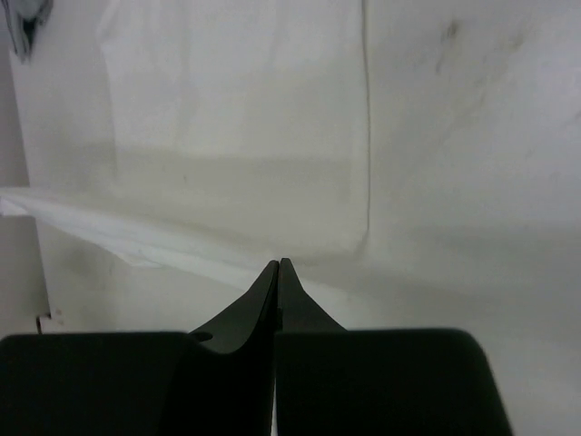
The surface at column 430, row 259 is at a depth of two hundred ten millimetres.
The range from the camera to the surface at column 345, row 204 is two hundred forty millimetres.
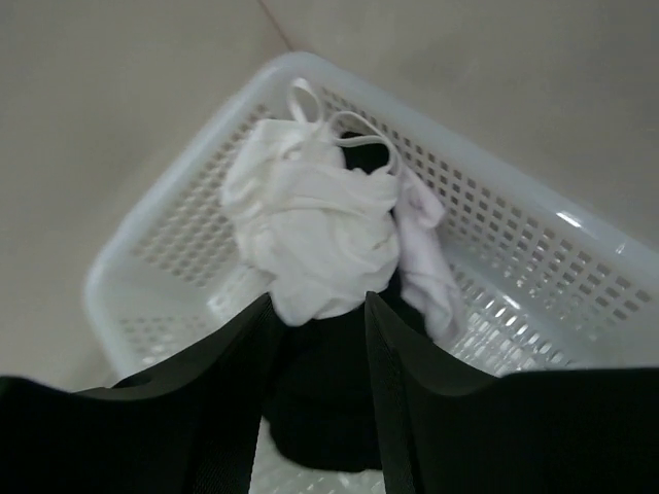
The surface at column 466, row 205 is at a depth of two hundred sixty-five millimetres.
The range from the camera to the surface at column 61, row 189 is two hundred eighty millimetres.
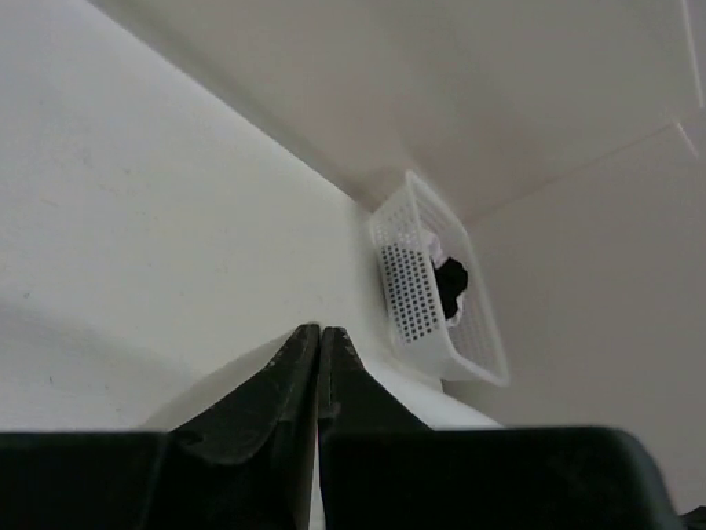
The surface at column 333, row 121 is at a depth of eight hundred twelve millimetres.
The range from the camera to the surface at column 37, row 336 is three hundred seventy-four millimetres.
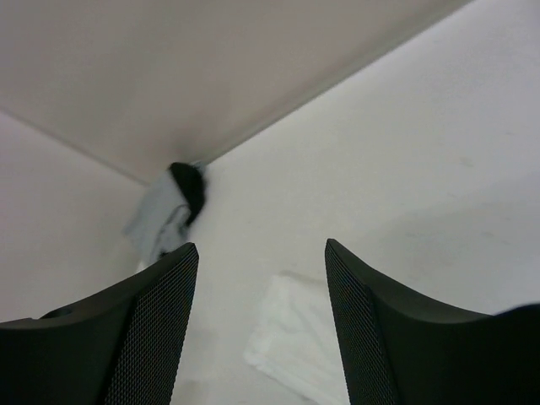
The surface at column 306, row 290 is at a depth of four hundred seventeen millimetres.
The range from the camera to the surface at column 154, row 26 is five hundred thirty-four millimetres.
